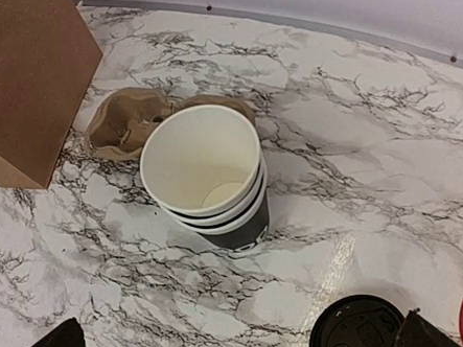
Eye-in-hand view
1. If I rotate the picture 270 degrees clockwise, is the gripper below or above the black lid?
Below.
2. If a crop box centered on the black lid were slid until it was centered on the cup, would it slide right or left?
Left.
3. If the photo is cropped starting at the upper edge, would the cup be removed before the black lid?
Yes.
